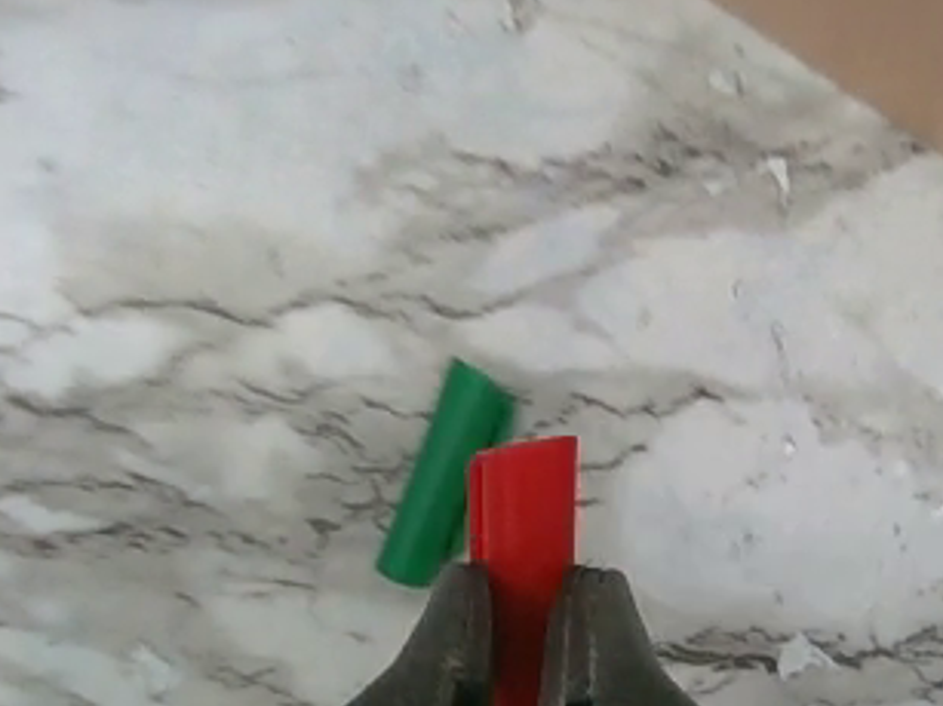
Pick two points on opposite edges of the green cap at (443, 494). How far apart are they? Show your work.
Physical size ≈ 4.1 cm
Opposite edges: (410, 585), (487, 374)
Size in pixels = √((487 − 410)² + (585 − 374)²) = 225 px
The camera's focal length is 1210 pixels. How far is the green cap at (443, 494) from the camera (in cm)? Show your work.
Distance = focal length × physical size / size in pixels = 1210 × 4.1 / 225 = 22.0 cm
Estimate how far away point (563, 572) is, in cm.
13.8
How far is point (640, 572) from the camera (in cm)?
22.6
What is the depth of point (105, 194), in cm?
23.3
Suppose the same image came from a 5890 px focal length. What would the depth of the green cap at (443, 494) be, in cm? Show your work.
Distance = focal length × physical size / size in pixels = 5890 × 4.1 / 225 = 107.3 cm
